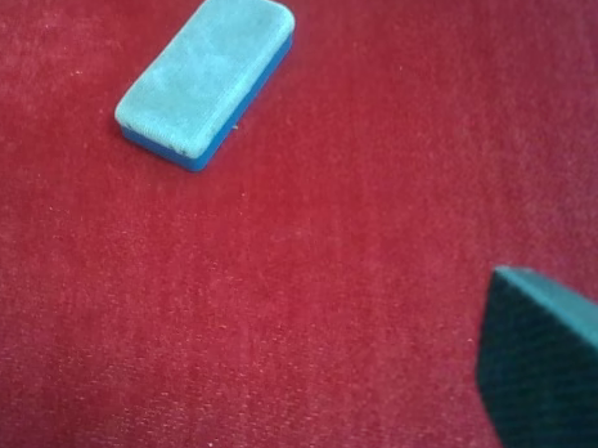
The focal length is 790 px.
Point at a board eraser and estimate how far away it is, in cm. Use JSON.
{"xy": [207, 75], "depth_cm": 43.3}
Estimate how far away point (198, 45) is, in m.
0.445
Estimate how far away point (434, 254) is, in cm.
39.5
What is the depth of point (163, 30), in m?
0.491
